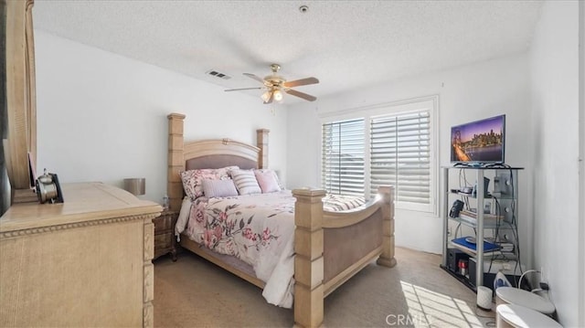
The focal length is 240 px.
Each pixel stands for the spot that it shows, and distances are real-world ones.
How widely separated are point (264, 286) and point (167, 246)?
5.09 feet

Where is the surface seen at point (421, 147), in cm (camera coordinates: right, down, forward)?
(183, -23, 343)

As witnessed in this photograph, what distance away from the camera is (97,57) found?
2742 millimetres

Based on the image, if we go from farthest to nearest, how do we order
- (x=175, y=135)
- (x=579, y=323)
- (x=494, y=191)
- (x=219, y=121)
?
(x=219, y=121), (x=175, y=135), (x=494, y=191), (x=579, y=323)

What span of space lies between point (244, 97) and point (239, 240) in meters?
2.83

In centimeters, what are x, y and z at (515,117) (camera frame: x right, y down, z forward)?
(254, -53, 274)

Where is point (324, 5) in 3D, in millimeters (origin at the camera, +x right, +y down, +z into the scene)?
(259, -1270, 1930)

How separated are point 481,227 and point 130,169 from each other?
153 inches

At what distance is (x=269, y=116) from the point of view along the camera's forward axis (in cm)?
477

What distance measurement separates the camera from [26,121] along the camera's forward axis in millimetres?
861

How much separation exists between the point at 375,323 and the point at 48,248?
79.0 inches

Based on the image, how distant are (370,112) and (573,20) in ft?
8.36

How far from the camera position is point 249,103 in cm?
440

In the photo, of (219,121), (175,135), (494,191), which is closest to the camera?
(494,191)

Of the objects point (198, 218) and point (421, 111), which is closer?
point (198, 218)

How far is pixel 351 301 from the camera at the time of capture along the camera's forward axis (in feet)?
7.00

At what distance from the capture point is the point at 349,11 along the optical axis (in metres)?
2.01

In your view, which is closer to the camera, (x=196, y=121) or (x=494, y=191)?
(x=494, y=191)

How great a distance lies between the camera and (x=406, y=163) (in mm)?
3562

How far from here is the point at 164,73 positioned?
3299 mm

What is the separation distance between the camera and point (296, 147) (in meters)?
4.93

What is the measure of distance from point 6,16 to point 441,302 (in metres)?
3.03

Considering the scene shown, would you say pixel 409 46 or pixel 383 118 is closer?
pixel 409 46
